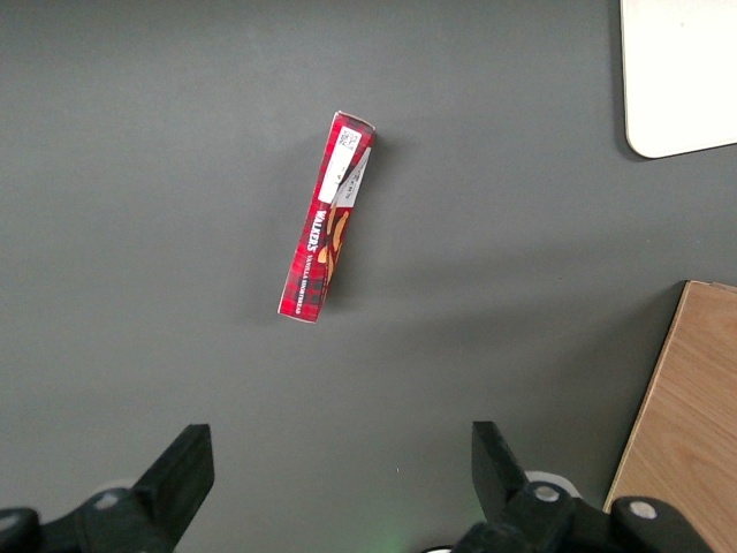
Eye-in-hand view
Q1. Taking 130 cm as the threshold, is the spot at (425,432) beyond it from the camera?
A1. no

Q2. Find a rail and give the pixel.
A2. I can't tell, because I don't see any rail.

Q3. I'd like the distance from the camera to the tray @ (679,69). Give it in cm.
A3. The camera is 49.1 cm from the tray @ (679,69).

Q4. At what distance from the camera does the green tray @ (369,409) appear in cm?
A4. I'd need a view that shows the green tray, and this one doesn't.

